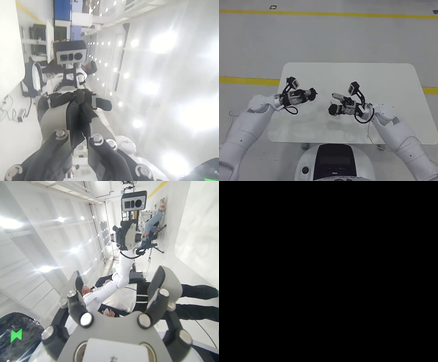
camera range to pixel x=210, y=133 - 3.56m
distance from camera to pixel x=211, y=95 - 3.68m
distance pixel x=211, y=95 to pixel x=10, y=110 - 4.36m
